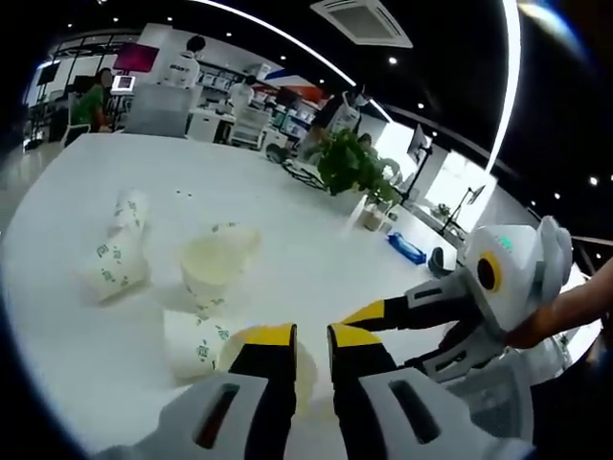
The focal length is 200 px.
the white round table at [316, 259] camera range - 44.4 cm.
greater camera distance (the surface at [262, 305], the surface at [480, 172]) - The surface at [480, 172].
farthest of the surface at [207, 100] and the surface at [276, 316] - The surface at [207, 100].
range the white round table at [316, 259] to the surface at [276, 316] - 19.4 cm.
